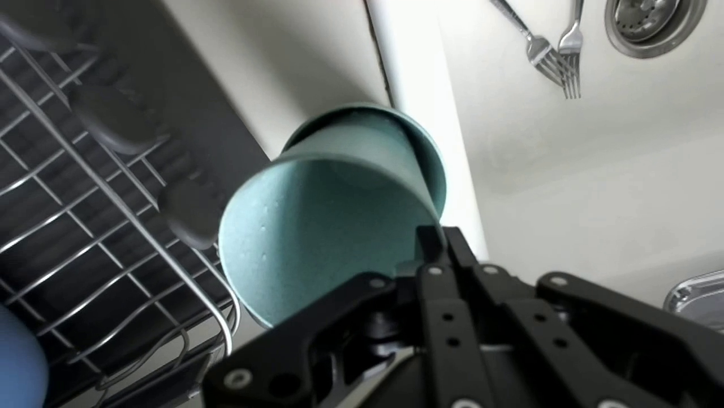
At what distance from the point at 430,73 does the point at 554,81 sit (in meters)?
0.261

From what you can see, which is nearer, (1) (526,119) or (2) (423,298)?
(2) (423,298)

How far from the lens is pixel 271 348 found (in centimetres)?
9.3

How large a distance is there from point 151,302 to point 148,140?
158 mm

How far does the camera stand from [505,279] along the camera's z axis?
0.408 ft

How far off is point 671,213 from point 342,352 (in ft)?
1.791

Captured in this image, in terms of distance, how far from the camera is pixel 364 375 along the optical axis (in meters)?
0.116

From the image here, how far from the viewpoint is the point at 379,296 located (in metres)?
0.114

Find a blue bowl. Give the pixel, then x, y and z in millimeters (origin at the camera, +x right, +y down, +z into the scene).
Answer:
(19,362), at (-231, 104, 277)

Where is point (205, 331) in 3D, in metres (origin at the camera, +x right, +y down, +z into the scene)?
(-0.145, 0.113, 0.378)

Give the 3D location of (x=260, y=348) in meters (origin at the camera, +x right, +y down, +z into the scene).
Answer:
(-0.023, 0.032, 0.093)

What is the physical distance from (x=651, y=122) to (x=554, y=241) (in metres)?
0.188

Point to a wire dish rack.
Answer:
(130, 215)

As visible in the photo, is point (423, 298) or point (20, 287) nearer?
point (423, 298)

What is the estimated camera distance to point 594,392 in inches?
2.86

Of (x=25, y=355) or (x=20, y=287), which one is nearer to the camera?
(x=25, y=355)

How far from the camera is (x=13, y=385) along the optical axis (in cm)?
27.0

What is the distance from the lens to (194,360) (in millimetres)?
297

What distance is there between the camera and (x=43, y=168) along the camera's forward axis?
0.946ft
